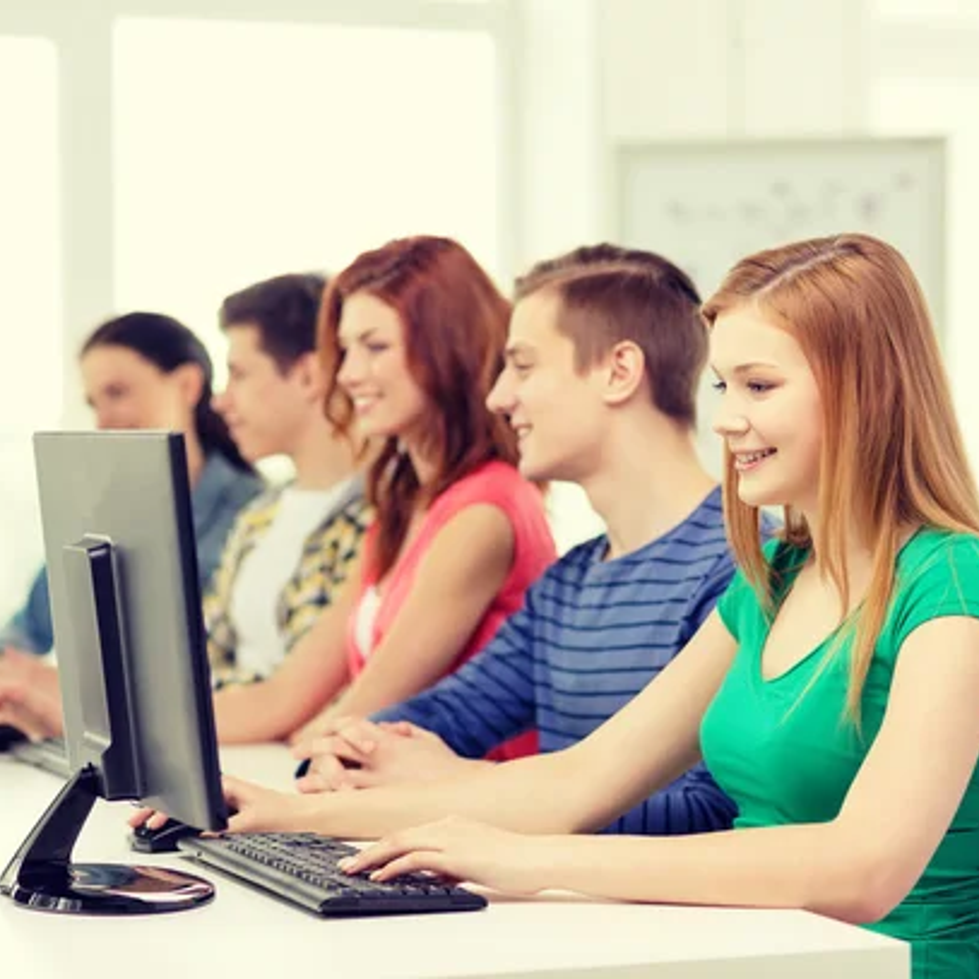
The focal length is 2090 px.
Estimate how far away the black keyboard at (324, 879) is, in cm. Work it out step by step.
Opposite edges: (178, 842), (486, 904)
Physical size ≈ 27.5 cm
Apparent size = √((486 − 178)² + (904 − 842)²) = 314 px
Distance = focal length × physical size ÷ apparent size = 2090 × 27.5 ÷ 314 = 183.0 cm
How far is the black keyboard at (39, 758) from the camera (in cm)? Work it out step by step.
Opposite edges: (15, 747), (72, 770)
Physical size ≈ 8.4 cm
Apparent size = √((72 − 15)² + (770 − 747)²) = 61 px
Distance = focal length × physical size ÷ apparent size = 2090 × 8.4 ÷ 61 = 287.8 cm
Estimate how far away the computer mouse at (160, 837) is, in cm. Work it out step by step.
Opposite edges: (130, 846), (201, 831)
Physical size ≈ 7.3 cm
Apparent size = √((201 − 130)² + (846 − 831)²) = 73 px
Distance = focal length × physical size ÷ apparent size = 2090 × 7.3 ÷ 73 = 209.0 cm
